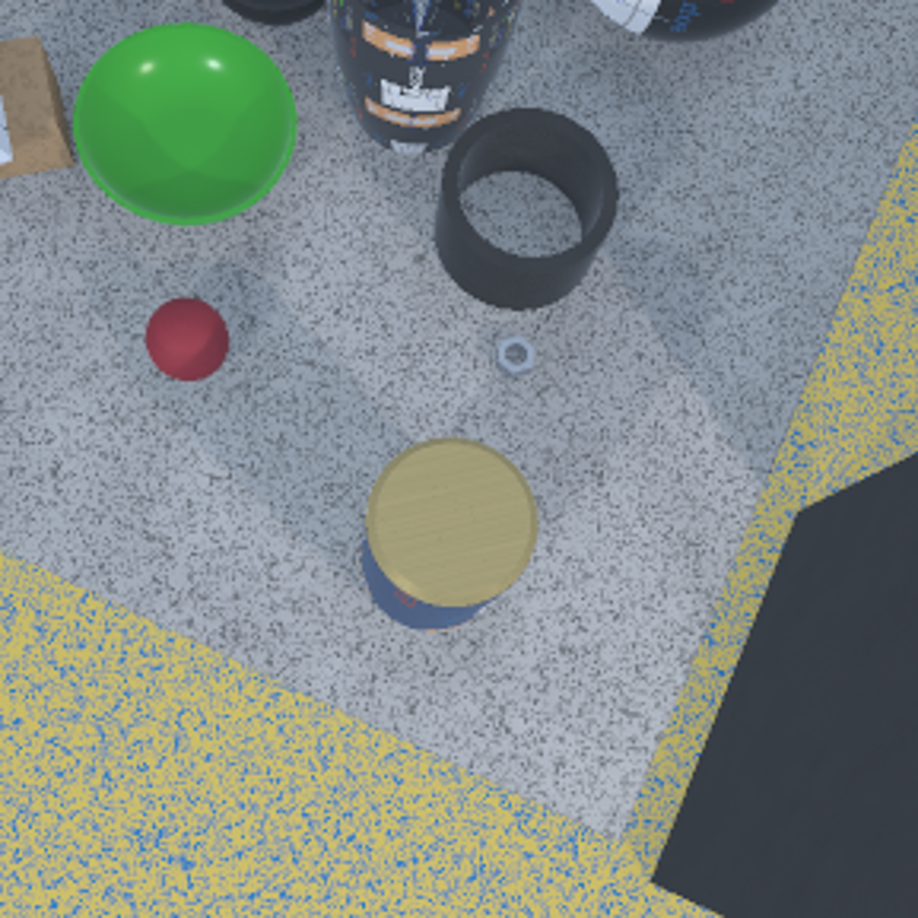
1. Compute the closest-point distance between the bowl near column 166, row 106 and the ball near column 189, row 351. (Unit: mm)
39
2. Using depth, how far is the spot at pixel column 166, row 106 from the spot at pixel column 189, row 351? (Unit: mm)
162
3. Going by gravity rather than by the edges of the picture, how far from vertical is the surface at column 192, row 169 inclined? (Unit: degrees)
90
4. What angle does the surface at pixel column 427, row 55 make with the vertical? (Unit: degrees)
1
